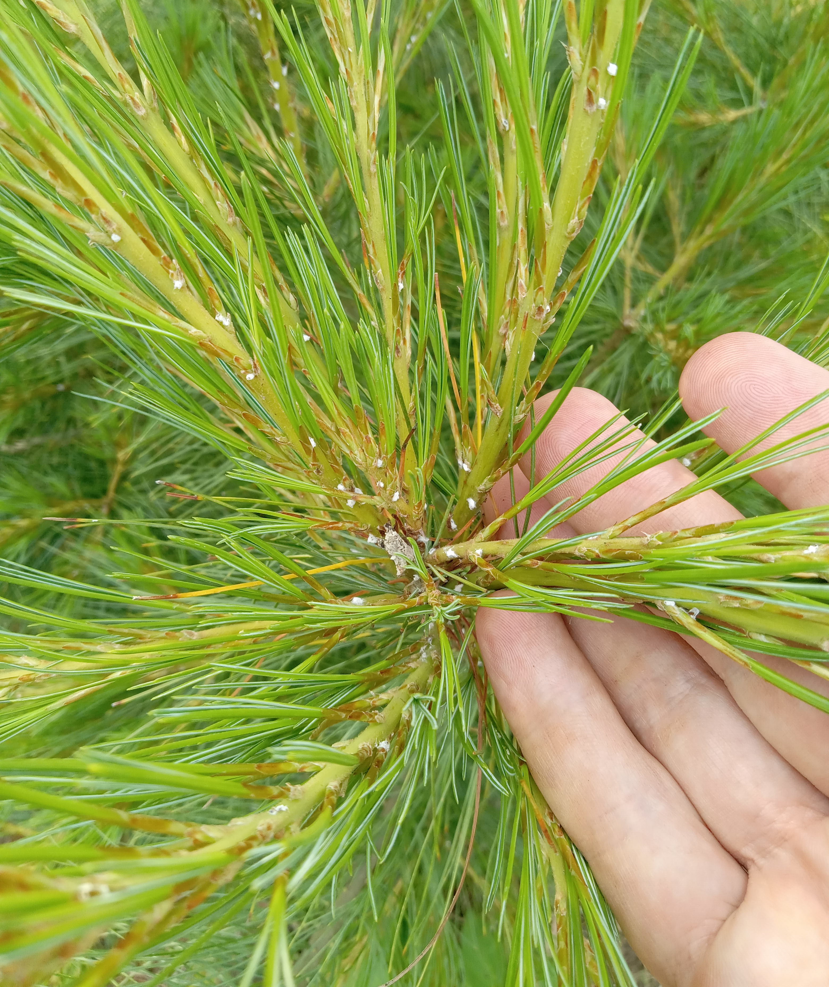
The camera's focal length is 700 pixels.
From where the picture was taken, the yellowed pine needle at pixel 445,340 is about 4.5 inches away.
